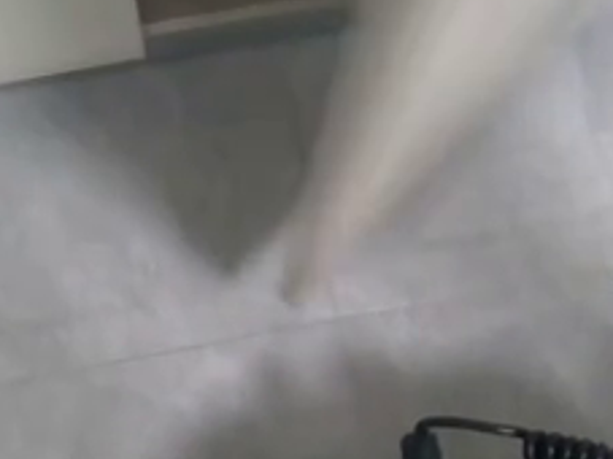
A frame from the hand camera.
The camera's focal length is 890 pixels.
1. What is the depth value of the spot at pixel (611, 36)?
0.863 m
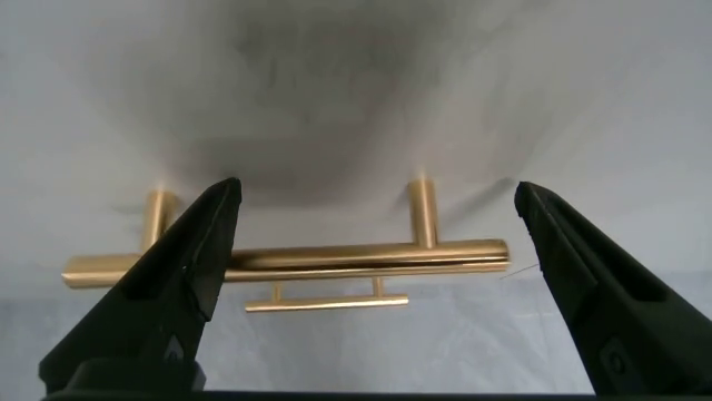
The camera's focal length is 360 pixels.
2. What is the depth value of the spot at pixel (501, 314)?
0.504 m
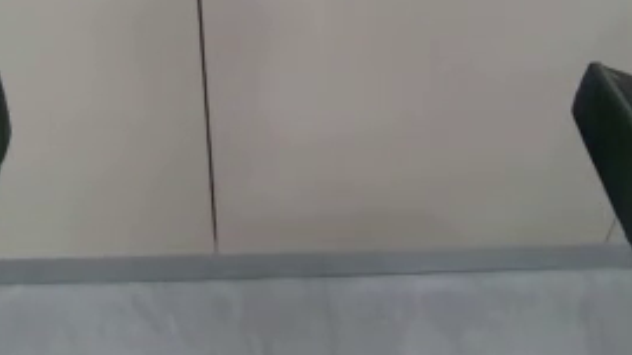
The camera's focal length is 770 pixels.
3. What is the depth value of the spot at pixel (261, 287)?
0.762 m
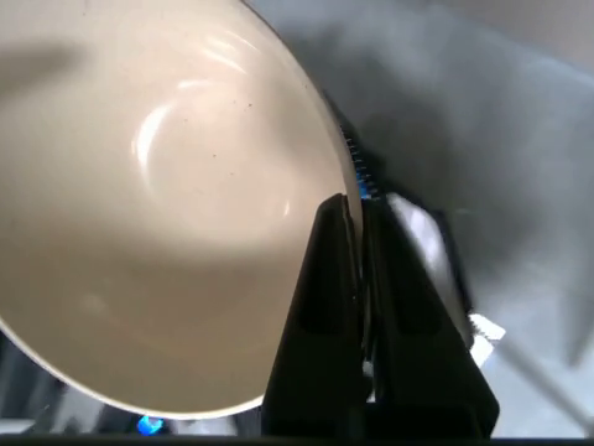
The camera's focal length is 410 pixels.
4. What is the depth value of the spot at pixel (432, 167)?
0.603 m
